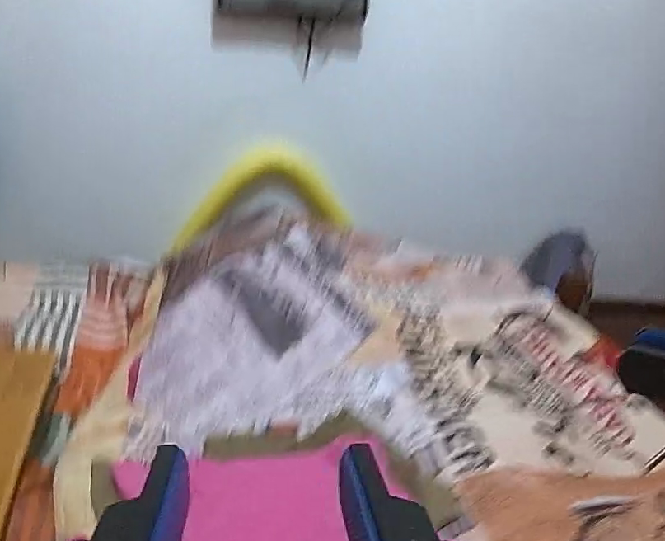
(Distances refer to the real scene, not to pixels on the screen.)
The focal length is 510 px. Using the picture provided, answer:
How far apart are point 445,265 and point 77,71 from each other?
113.0cm

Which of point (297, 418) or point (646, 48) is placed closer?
point (297, 418)

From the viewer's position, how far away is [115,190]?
1411 millimetres

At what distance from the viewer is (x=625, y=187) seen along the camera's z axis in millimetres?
1732

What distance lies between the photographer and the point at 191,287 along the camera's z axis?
0.721 meters

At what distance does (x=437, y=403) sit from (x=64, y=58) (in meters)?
1.318

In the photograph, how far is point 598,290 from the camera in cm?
194.6

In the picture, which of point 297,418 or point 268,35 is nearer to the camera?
point 297,418

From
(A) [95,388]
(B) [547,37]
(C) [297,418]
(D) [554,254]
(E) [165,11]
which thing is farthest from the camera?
(D) [554,254]

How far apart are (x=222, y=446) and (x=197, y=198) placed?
3.616 ft

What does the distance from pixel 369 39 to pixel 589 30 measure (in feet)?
2.581

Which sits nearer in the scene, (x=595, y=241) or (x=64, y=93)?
(x=64, y=93)

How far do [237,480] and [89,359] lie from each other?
1.480 feet

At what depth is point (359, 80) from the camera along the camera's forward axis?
1407 millimetres

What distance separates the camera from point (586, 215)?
1759mm

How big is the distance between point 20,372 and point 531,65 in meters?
1.606

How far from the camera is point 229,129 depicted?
55.28 inches

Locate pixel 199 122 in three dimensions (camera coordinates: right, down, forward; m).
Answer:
(-0.370, -0.432, 1.378)

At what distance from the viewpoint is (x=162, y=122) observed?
53.36 inches

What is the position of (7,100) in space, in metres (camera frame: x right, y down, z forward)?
(-0.927, -0.537, 1.208)

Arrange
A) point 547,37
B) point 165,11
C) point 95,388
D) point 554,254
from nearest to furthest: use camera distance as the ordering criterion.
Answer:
point 95,388
point 165,11
point 547,37
point 554,254

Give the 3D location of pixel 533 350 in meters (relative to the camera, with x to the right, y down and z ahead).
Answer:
(0.294, 0.107, 0.689)

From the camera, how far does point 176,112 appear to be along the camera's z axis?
4.426ft
